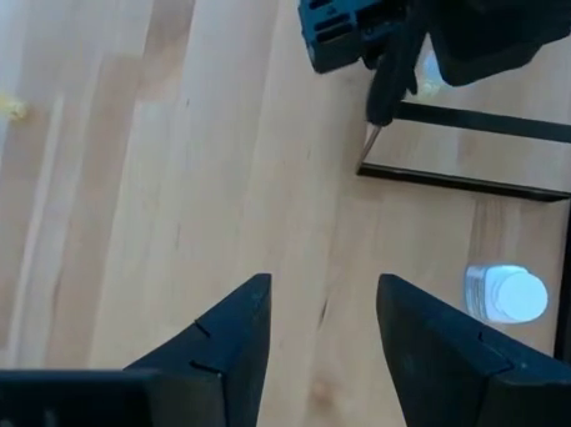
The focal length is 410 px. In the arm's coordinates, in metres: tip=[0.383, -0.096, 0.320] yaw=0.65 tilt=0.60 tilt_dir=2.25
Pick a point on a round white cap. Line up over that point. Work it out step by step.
Round white cap: at (520, 295)
Where the gripper would land: (302, 323)
Gap right in the image ~ 0.178 m
Gap up in the image ~ 0.021 m
Image right, in the arm's axes = (cos(yaw), sin(yaw)) = (cos(0.65), sin(0.65)) = (0.796, 0.605)
Image up, in the arm's axes = (-sin(yaw), cos(yaw)) = (-0.605, 0.796)
Move = gap right * image right + gap up * image up = 0.178 * (0.796, 0.605) + 0.021 * (-0.605, 0.796) = (0.129, 0.124) m
Goal = tip + move = (0.383, -0.096) + (0.129, 0.124) = (0.512, 0.028) m
Length of the move = sqrt(0.129**2 + 0.124**2) = 0.179 m
Lined up to begin with (within 0.02 m)? 0.179 >= 0.02, so no
